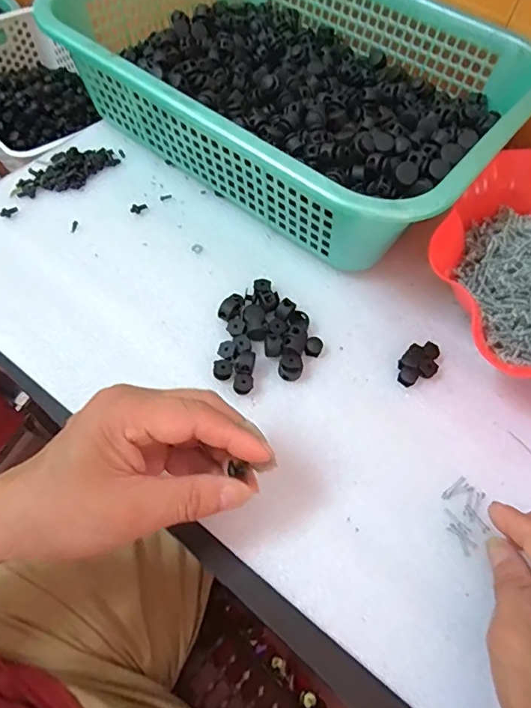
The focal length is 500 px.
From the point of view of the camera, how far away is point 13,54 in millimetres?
814

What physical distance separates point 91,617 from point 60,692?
0.059 m

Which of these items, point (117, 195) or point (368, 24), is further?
point (368, 24)

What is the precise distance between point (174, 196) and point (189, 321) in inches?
5.43

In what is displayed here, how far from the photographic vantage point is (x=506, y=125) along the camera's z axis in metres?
0.367

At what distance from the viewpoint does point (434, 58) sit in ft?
1.604

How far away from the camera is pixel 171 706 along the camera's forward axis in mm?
403

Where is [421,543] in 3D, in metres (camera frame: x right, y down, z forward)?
(0.096, 0.116, 0.309)

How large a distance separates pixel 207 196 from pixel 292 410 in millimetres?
219

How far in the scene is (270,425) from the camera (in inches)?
13.43

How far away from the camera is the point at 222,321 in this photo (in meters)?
0.370

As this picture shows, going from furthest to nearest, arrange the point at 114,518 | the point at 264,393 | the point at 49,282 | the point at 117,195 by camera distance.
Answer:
1. the point at 117,195
2. the point at 49,282
3. the point at 264,393
4. the point at 114,518

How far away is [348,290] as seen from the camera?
0.405 metres

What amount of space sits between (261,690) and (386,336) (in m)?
0.380

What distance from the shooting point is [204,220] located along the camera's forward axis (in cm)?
43.4

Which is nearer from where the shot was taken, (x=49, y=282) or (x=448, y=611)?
(x=448, y=611)

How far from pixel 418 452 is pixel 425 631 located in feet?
0.341

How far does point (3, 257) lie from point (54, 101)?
1.504 ft

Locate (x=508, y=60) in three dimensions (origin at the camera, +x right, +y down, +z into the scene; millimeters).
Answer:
(226, -273, 447)

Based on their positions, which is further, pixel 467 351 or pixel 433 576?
pixel 467 351

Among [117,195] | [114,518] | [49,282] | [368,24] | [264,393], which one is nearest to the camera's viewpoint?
[114,518]

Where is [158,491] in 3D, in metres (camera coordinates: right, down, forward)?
(-0.052, 0.066, 0.243)

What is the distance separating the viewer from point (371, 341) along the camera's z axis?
1.254 feet
